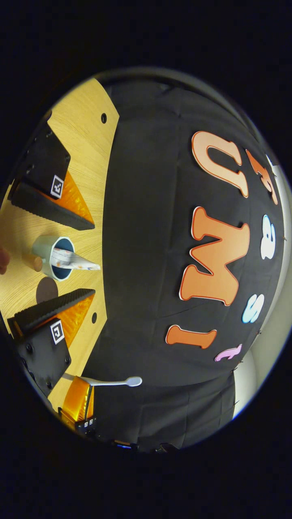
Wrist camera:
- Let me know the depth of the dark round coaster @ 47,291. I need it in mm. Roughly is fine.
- 246 mm.
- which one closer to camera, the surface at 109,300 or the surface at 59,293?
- The surface at 59,293.
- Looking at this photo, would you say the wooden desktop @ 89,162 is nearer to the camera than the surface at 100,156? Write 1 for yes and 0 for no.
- 1
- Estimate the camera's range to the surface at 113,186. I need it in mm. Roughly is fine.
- 494 mm.
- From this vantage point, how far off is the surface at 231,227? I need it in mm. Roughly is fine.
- 409 mm.
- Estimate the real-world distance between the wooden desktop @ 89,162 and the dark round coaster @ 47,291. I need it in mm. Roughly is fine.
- 449 mm.
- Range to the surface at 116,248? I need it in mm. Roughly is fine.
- 559 mm.
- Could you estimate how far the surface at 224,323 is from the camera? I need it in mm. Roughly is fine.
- 506 mm.
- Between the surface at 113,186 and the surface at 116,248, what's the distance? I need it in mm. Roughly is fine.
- 281 mm.
